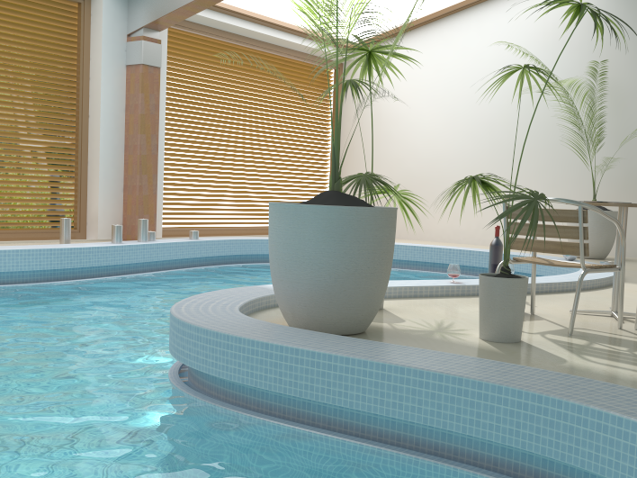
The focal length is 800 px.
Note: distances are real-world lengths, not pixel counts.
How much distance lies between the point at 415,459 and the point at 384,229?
1307 millimetres

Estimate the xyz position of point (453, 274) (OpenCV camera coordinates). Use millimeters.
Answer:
(1008, 263, 5965)

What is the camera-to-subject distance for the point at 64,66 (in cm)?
992

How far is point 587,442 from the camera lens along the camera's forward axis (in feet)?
8.08

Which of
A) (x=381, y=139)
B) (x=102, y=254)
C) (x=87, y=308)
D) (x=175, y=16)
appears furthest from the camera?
(x=381, y=139)

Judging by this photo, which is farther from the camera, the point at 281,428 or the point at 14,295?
the point at 14,295

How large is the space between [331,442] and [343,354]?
1.12 ft

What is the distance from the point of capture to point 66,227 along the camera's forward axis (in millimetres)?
8568

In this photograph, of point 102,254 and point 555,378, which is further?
point 102,254

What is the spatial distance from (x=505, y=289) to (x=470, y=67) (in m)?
9.34

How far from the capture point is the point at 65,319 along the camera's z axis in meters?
5.63

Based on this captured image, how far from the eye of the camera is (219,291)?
487 centimetres

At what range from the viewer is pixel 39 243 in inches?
358

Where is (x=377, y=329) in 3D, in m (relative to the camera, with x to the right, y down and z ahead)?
(0.31, 0.48, 4.21)

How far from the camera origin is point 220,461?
9.19 feet

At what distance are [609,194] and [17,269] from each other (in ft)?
26.5

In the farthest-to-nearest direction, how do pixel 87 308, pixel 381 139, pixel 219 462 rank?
pixel 381 139
pixel 87 308
pixel 219 462

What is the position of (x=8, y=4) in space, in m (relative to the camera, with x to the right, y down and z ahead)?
(-3.56, -2.68, 9.25)

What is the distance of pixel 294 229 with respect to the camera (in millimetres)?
3832

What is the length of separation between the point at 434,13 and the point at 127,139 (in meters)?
5.62

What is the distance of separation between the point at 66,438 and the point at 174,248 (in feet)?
20.7

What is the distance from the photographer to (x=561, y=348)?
385 cm

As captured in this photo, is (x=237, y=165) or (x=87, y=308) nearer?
(x=87, y=308)
